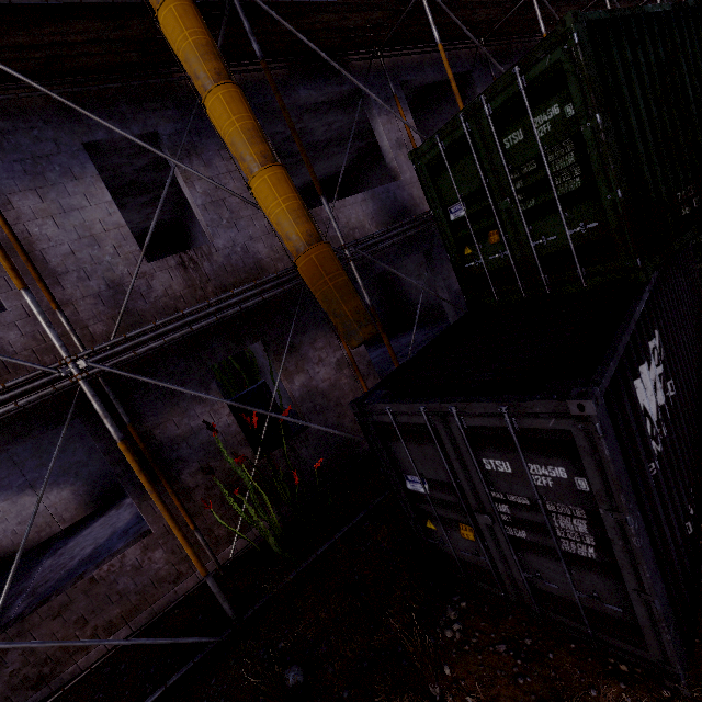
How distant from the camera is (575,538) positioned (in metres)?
2.83

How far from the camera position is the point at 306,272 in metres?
3.86

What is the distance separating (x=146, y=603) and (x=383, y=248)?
791cm

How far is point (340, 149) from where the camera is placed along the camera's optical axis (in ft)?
42.0

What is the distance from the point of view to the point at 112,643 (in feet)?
13.1

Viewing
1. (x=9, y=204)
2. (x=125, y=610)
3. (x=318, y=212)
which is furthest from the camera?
(x=318, y=212)

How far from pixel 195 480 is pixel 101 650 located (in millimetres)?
2687

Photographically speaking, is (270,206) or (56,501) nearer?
(270,206)

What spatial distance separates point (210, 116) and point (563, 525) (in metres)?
5.31

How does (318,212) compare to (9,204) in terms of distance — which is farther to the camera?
(318,212)

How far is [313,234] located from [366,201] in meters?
4.79

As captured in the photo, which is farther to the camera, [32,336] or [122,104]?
[122,104]

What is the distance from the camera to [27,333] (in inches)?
201

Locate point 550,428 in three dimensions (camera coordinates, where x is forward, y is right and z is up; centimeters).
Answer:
(250, 142, -55)

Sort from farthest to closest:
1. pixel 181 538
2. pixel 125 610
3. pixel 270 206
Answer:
pixel 125 610
pixel 181 538
pixel 270 206

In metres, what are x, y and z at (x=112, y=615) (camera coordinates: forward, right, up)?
(5.46, -3.71, -4.12)

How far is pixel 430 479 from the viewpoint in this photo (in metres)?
3.78

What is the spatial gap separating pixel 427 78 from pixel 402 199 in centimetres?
361

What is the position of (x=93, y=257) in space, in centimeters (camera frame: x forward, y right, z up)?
(554, -406, 148)

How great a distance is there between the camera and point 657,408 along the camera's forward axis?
3.18 meters

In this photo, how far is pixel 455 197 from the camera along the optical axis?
200 inches

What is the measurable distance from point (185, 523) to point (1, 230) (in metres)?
5.25

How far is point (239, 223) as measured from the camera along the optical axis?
6656 mm
